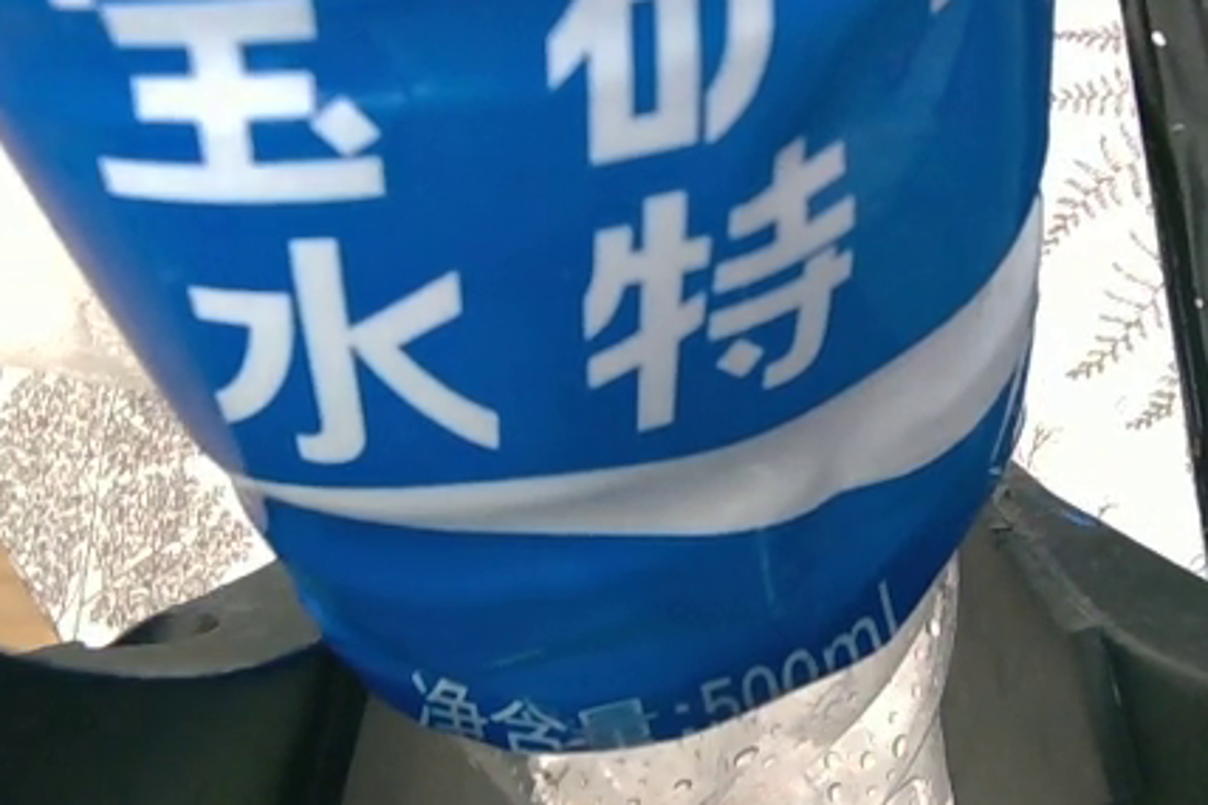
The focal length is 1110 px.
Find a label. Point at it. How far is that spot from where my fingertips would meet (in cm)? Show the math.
Where the fingertips would meet: pixel (741, 427), depth: about 14.9 cm
Label: pixel (577, 114), depth: about 5.0 cm
Ahead = object depth - fingertip depth = 5.0 - 14.9 = -9.9 cm
Right of the fingertips: about -0.6 cm
Down from the fingertips: about -2.6 cm
Distance = sqrt(ahead^2 + right^2 + down^2) = sqrt((-9.9)^2 + (-0.6)^2 + (-2.6)^2) = 10.3 cm
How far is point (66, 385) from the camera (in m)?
0.315
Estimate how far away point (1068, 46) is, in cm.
30.7
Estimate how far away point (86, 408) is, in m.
0.313
